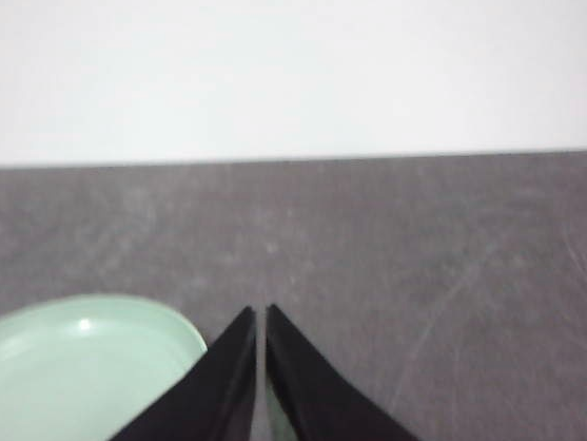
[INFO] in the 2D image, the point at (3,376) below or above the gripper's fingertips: below
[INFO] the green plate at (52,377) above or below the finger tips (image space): below
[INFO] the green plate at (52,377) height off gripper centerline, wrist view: down: 16 cm
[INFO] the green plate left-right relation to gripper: left
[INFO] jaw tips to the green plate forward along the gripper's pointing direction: 16 cm
